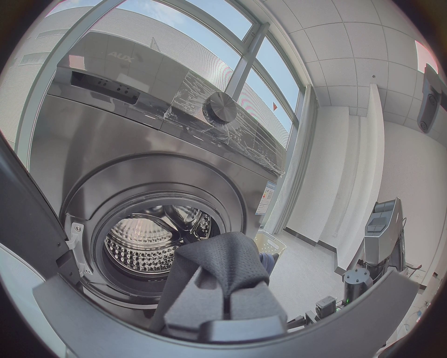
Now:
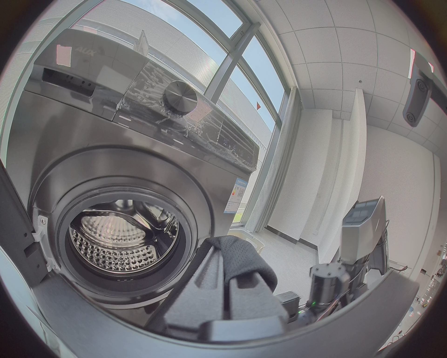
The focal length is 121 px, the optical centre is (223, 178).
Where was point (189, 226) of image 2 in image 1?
[224, 228]
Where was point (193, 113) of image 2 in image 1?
[233, 122]
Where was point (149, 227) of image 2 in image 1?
[176, 228]
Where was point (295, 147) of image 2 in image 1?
[313, 146]
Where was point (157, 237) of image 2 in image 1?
[184, 238]
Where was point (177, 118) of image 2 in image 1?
[220, 128]
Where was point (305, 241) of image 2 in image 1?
[323, 243]
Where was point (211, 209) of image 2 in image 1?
[245, 211]
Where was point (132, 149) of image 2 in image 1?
[179, 157]
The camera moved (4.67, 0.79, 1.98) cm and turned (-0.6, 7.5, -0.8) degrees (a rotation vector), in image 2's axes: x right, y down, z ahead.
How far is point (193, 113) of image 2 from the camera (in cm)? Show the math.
Same point in image 1: (233, 122)
Lens distortion: too large to triangulate
Depth ≈ 20.6 cm
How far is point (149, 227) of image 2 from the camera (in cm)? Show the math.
Same point in image 1: (176, 228)
Lens distortion: too large to triangulate
Depth ≈ 50.1 cm
